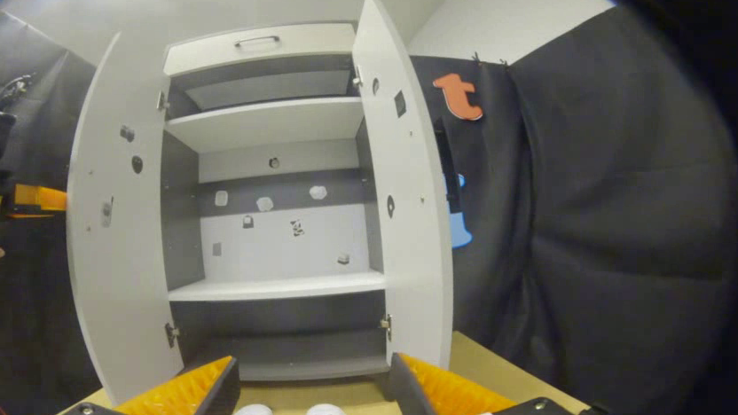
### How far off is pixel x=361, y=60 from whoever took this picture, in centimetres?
Approximately 55.9 centimetres.

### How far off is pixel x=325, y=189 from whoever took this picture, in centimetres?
Approximately 83.2 centimetres.

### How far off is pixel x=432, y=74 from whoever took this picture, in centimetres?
Approximately 116.4 centimetres.

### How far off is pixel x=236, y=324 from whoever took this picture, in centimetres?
Approximately 68.7 centimetres.

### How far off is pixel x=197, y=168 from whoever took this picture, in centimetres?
Approximately 75.3 centimetres.

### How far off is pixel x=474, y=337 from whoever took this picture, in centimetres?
Approximately 102.3 centimetres.

